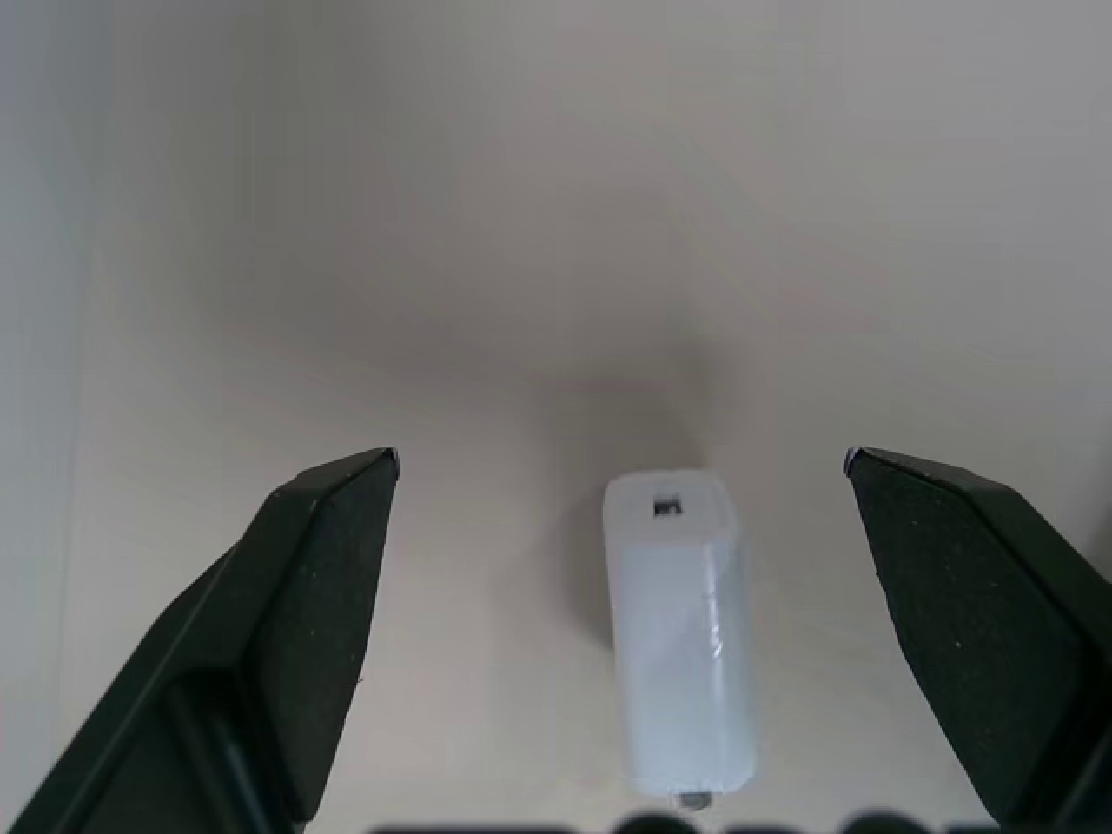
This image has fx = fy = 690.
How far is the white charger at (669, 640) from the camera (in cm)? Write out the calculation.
Physical size: about 2.2 cm
Edges: (614, 646), (747, 634)
Size in the image = sqrt((747 - 614)^2 + (646 - 634)^2) = 134 px
Depth = focal length * physical size / size in the image = 690 * 2.2 / 134 = 11.3 cm
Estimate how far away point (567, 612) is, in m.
0.146
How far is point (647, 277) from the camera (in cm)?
13.2
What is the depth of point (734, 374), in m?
0.133
